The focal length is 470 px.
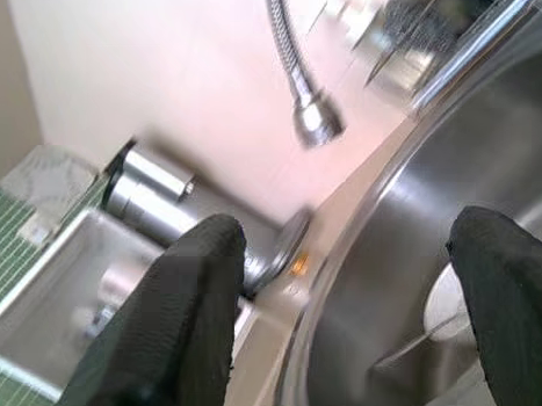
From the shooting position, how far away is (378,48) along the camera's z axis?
552mm

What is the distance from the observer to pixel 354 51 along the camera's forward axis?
2.048 feet

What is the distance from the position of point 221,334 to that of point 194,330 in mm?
15

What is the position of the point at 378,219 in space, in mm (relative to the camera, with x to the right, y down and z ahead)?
(135, 21, 581)

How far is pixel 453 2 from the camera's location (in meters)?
0.450

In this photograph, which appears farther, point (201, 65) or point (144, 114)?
point (144, 114)

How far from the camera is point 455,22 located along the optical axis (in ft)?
1.525

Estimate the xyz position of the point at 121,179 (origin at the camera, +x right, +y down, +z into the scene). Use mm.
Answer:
(-278, -44, 898)

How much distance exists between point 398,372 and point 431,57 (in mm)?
350

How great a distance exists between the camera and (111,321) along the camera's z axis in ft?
0.220

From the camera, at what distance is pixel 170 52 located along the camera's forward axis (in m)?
0.828

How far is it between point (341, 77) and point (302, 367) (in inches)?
15.82

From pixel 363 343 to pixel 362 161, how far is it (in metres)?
0.347

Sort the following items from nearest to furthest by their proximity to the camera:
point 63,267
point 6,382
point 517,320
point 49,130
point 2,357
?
point 517,320 < point 2,357 < point 63,267 < point 6,382 < point 49,130

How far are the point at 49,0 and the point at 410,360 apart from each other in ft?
2.802

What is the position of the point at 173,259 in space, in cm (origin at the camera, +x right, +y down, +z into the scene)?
(-1.6, 0.9, 7.8)

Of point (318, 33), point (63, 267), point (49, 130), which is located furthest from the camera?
point (49, 130)

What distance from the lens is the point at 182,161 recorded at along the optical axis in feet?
3.479

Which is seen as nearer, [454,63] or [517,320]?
[517,320]

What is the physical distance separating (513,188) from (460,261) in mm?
454

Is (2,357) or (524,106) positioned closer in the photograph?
(524,106)

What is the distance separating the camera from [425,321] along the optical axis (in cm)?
53.5

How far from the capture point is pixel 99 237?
921 millimetres
